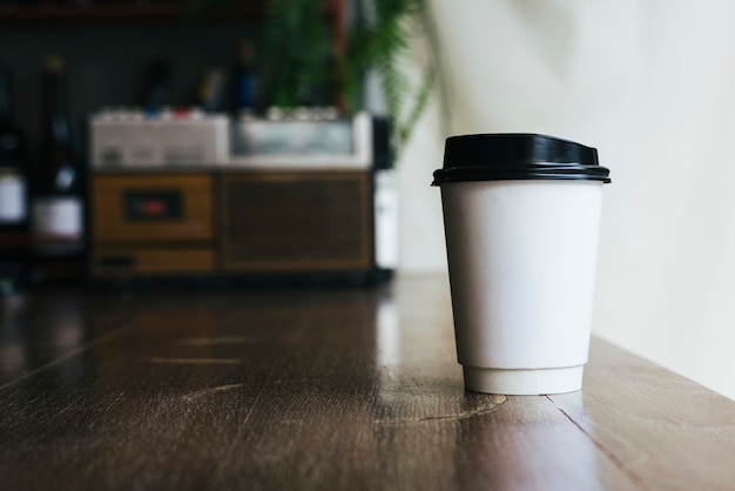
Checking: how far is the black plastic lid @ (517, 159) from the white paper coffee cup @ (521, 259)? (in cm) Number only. 5
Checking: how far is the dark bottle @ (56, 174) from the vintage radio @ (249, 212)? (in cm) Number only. 43
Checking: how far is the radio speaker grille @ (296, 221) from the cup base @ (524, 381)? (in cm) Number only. 82
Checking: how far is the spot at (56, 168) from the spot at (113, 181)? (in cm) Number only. 34
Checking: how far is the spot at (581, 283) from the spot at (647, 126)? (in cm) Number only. 60
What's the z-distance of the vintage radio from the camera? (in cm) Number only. 154
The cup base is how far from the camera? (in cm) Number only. 74
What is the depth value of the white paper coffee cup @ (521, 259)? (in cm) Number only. 72
